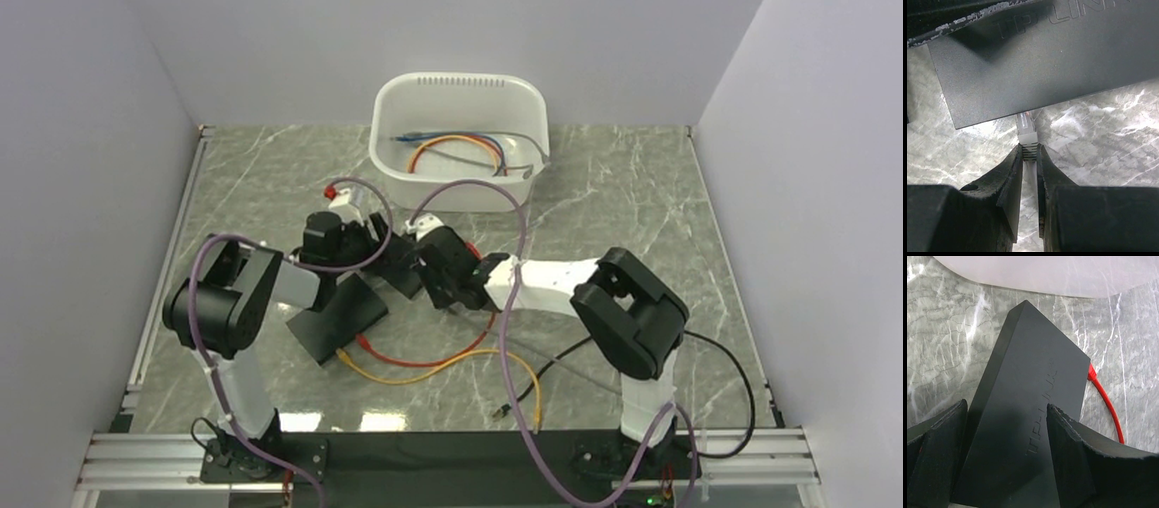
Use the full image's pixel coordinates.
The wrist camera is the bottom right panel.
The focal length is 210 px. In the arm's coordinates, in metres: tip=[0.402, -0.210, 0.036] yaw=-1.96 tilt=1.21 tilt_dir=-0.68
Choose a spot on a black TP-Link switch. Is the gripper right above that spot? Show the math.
Black TP-Link switch: pixel (1026, 413)
Going straight down, the gripper lands at: (1006, 407)
Error right in the image ~ 0.017 m
Error up in the image ~ -0.004 m
Image right, in the arm's axes = (cos(yaw), sin(yaw)) = (cos(-1.96), sin(-1.96)) = (-0.379, -0.925)
Image up, in the arm's axes = (-sin(yaw), cos(yaw)) = (0.925, -0.379)
Move = error right * image right + error up * image up = 0.017 * (-0.379, -0.925) + (-0.004) * (0.925, -0.379) = (-0.010, -0.014) m
Target = tip + move = (0.402, -0.210) + (-0.010, -0.014) = (0.392, -0.224) m
Distance to move = sqrt((-0.010)**2 + (-0.014)**2) = 0.017 m
Lined up (within 0.02 m)? 0.017 < 0.02, so yes
